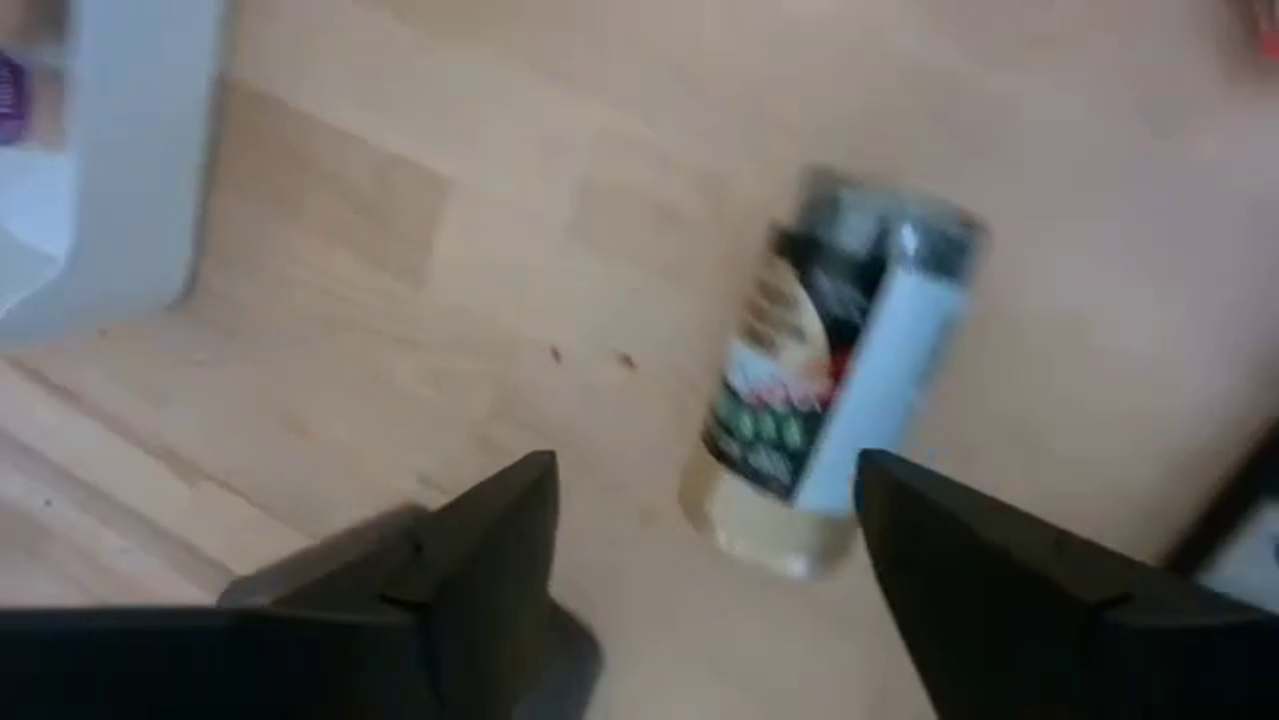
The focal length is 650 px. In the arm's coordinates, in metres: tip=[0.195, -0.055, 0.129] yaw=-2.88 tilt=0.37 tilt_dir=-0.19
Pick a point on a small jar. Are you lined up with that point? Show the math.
Small jar: at (830, 401)
Going straight down, the gripper lands at: (769, 383)
Gap right in the image ≈ 0.016 m
Gap up in the image ≈ -0.004 m
Image right, in the arm's axes = (cos(yaw), sin(yaw)) = (cos(-2.88), sin(-2.88)) = (-0.966, -0.259)
Image up, in the arm's axes = (-sin(yaw), cos(yaw)) = (0.259, -0.966)
Move = gap right × image right + gap up × image up = 0.016 × (-0.966, -0.259) + (-0.004) × (0.259, -0.966) = (-0.016, 0.000) m
New position = tip + move = (0.195, -0.055) + (-0.016, 0.000) = (0.179, -0.055) m
Length of the move = √((-0.016)² + 0.000²) = 0.016 m
Lined up (within 0.02 m)? 0.016 < 0.02, so yes
